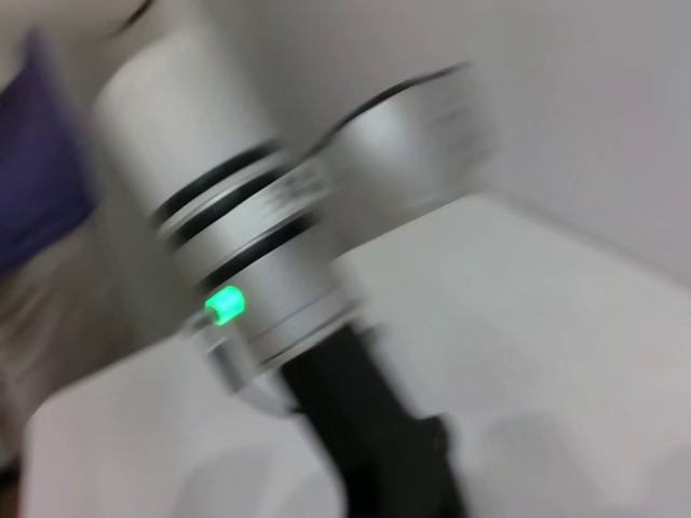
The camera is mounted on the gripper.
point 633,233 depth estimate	584 millimeters
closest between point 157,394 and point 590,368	point 590,368
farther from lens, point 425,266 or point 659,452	point 425,266
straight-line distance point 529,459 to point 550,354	110 millimeters
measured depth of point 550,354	535 millimeters
